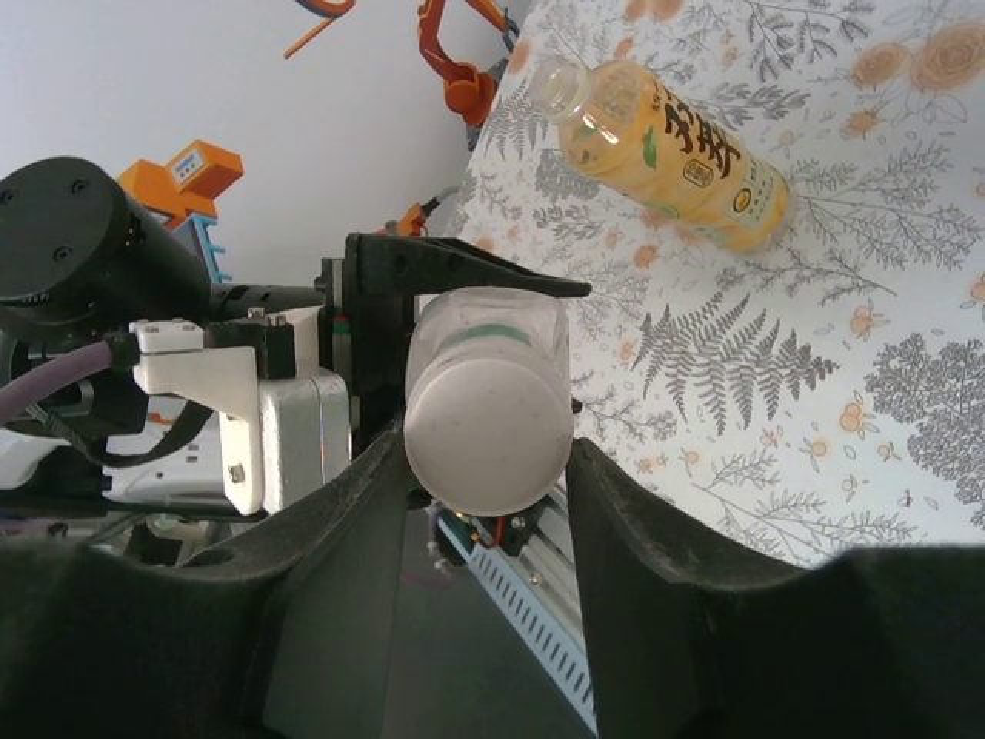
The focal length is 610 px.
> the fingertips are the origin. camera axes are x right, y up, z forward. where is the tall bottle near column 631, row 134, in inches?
(2.9, 5.5, 6.5)
